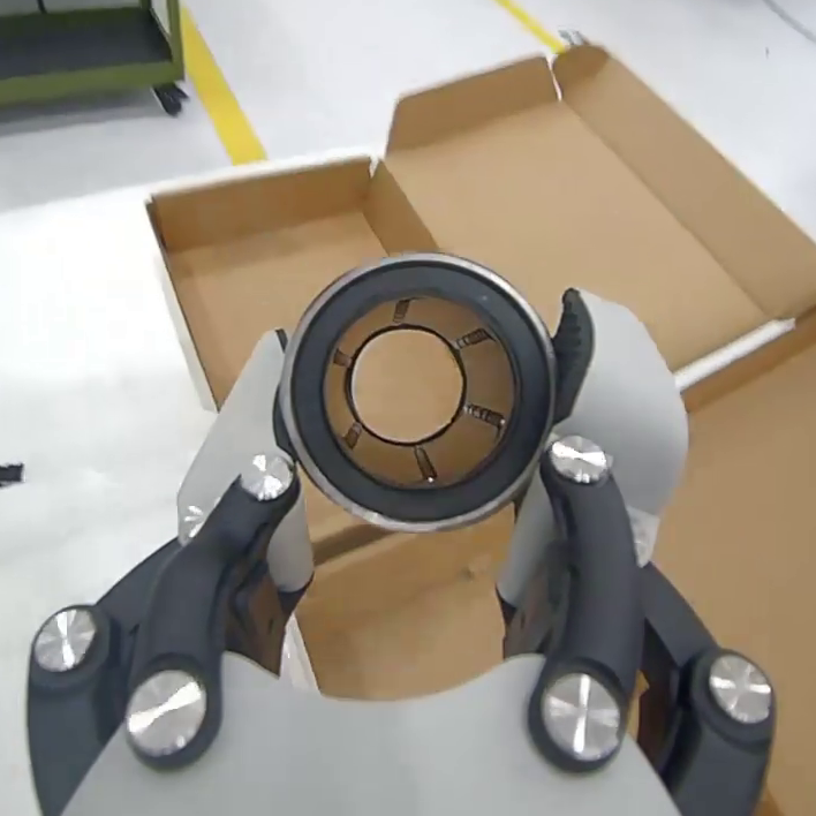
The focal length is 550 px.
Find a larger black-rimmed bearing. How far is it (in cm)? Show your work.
Position in the image: (455, 474)
Edge pixels: (417, 255), (417, 529)
Span in the image = 529 - 255 = 274 px
Actual span: about 5.3 cm
Depth = focal length * actual span / span in the image = 550 * 5.3 / 274 = 10.6 cm
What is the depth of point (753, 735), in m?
0.06
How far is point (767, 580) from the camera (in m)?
0.31
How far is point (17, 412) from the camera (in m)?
0.41
